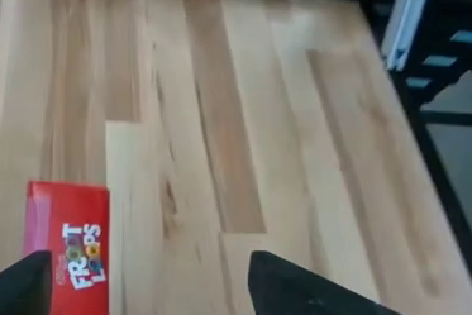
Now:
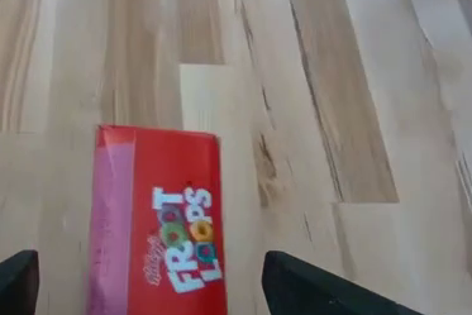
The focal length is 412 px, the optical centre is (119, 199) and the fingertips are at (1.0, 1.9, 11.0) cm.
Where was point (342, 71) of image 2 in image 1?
[230, 132]
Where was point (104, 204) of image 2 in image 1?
[31, 234]
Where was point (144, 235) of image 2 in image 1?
[56, 254]
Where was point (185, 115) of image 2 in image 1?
[107, 162]
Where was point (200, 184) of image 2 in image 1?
[94, 221]
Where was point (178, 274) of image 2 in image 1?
[76, 278]
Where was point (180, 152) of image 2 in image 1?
[82, 200]
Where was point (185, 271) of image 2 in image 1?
[81, 276]
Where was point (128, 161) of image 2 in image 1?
[47, 207]
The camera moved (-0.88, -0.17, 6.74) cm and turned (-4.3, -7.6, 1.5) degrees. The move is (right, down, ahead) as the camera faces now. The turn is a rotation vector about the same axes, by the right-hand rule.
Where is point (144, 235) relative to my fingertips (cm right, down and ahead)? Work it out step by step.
Same point in image 1: (56, 254)
Lens distortion: small
Corrected for the turn = (56, 254) rotated by (4.3, 7.6, -1.5) degrees = (112, 223)
Disparity in x = 112 - 144 = -32 px
Pixels from centre = 112 - 119 = -7 px
Depth = (focal length · move right - pixels from centre · move ahead) / disparity = (412 · (-0.88) - (-7) · 6.74) / (-32) = (-362.56 - (-47.18)) / (-32) = -315.38 / (-32) = 9.9 cm
Right of the camera = (x - centre x) · depth / focal length = (144 - 119) · 9.9 / 412 = 0.6 cm
Down from the camera = (y - centre y) · depth / focal length = (235 - 199) · 9.9 / 412 = 0.9 cm
Offset = (right, down, depth) - fingertips = (0.6, 0.9, 9.9) - (1.0, 1.9, 11.0) = (-0.4, -1.0, -1.1) cm
Between the fingers? maybe
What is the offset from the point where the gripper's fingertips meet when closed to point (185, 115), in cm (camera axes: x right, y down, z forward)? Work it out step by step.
Same point in image 1: (107, 162)
Lens distortion: small
Corrected for the turn = (107, 162) rotated by (4.3, 7.6, -1.5) degrees = (161, 130)
Disparity in x = 161 - 185 = -24 px
Pixels from centre = 161 - 119 = 42 px
Depth = (focal length · move right - pixels from centre · move ahead) / disparity = (412 · (-0.88) - 42 · 6.74) / (-24) = (-362.56 - 283.08) / (-24) = -645.64 / (-24) = 26.9 cm
Right of the camera = (x - centre x) · depth / focal length = (185 - 119) · 26.9 / 412 = 4.3 cm
Down from the camera = (y - centre y) · depth / focal length = (115 - 199) · 26.9 / 412 = -5.5 cm
Offset = (right, down, depth) - fingertips = (4.3, -5.5, 26.9) - (1.0, 1.9, 11.0) = (3.3, -7.4, 15.9) cm
Between the fingers? no
